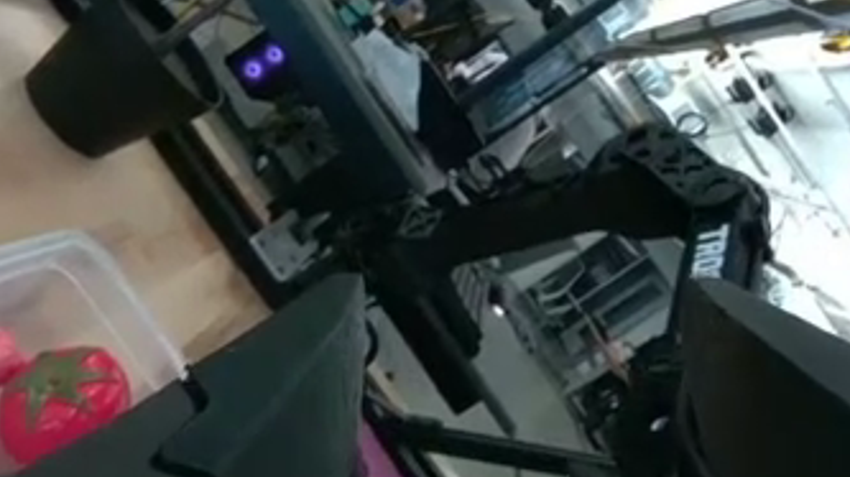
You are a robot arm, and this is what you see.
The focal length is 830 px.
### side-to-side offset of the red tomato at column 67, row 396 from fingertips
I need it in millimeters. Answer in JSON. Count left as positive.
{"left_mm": 183}

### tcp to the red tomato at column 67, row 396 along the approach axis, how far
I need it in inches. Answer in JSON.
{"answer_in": 8}

